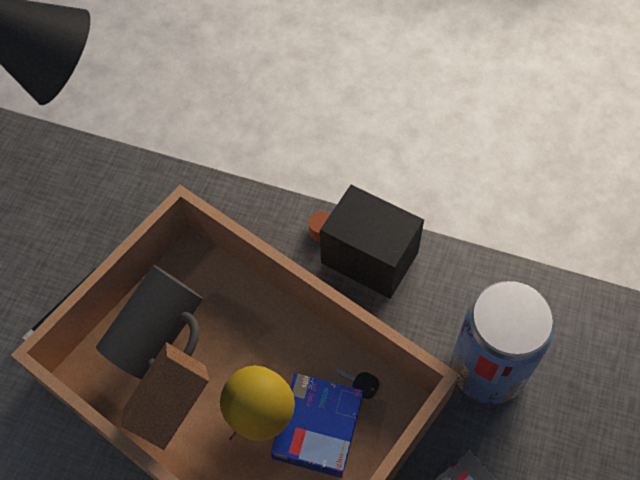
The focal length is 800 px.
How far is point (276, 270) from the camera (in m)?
0.896
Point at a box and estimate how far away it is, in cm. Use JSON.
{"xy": [370, 240], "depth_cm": 87.8}
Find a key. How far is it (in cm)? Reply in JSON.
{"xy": [362, 382], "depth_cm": 87.9}
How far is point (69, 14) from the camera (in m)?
0.795
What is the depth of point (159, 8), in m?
2.091
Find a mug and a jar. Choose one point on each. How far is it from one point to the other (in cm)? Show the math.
Mug: pixel (151, 323), depth ≈ 82.7 cm
Jar: pixel (502, 341), depth ≈ 75.3 cm
Gap across the image ≈ 34.5 cm
Depth gap = 82.7 - 75.3 = 7.4 cm
Straight-line distance = √(gap across the image² + depth gap²) = √(34.5² + 7.4²) = 35.3 cm
